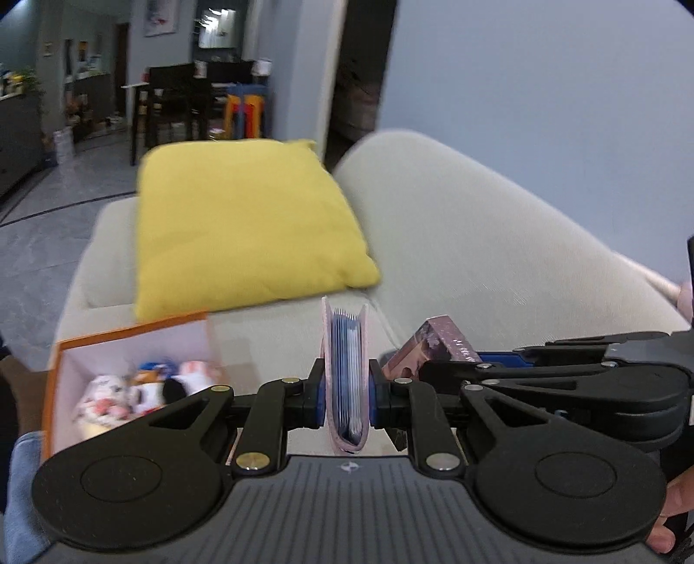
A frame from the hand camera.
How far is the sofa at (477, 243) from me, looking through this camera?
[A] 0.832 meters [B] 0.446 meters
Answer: [B] 0.446 meters
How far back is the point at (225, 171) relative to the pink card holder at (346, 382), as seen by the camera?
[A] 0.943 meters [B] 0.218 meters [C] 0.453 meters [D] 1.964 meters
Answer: [C] 0.453 meters
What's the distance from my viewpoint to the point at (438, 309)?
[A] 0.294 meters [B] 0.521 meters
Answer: [B] 0.521 meters
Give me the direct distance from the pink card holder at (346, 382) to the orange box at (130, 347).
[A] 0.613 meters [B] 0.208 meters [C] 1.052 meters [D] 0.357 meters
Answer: [D] 0.357 meters
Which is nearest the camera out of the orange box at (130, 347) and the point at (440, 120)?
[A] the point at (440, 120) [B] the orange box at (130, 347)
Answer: [B] the orange box at (130, 347)
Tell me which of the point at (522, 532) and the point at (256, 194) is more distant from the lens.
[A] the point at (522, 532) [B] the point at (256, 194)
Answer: [B] the point at (256, 194)
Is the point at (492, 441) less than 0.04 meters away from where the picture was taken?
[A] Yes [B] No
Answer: [B] No
